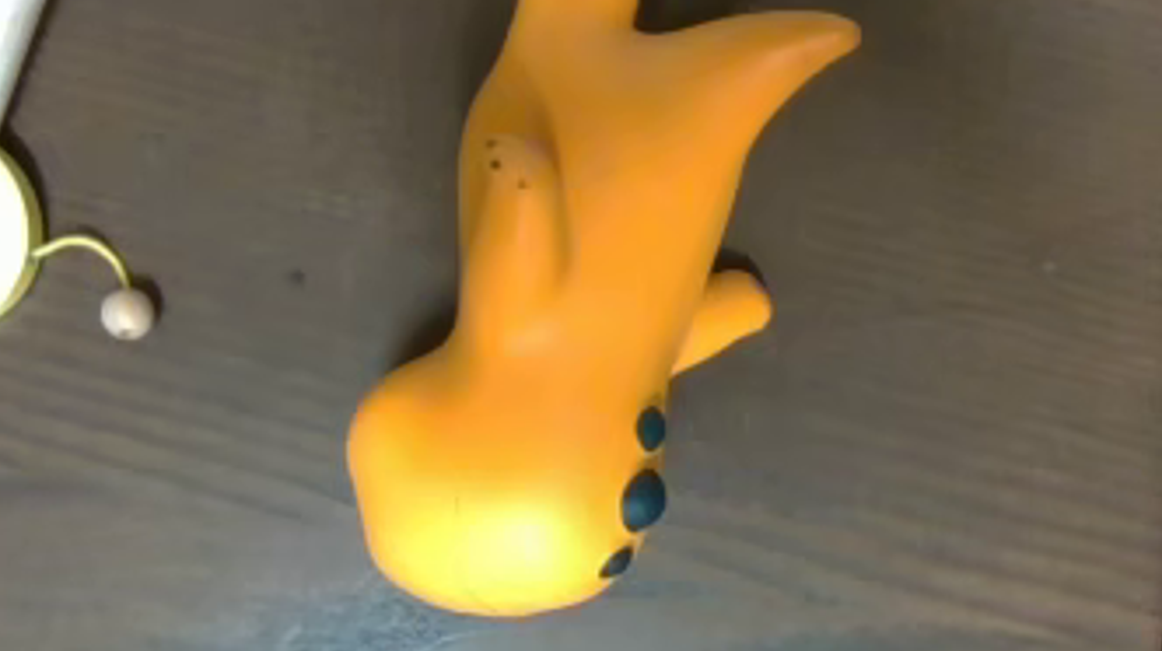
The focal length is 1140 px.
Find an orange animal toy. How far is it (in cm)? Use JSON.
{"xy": [509, 428], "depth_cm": 22.6}
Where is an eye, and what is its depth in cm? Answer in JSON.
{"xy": [642, 495], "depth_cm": 23.4}
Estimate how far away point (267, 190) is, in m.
0.278
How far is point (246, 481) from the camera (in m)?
0.281
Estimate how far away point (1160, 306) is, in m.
0.310
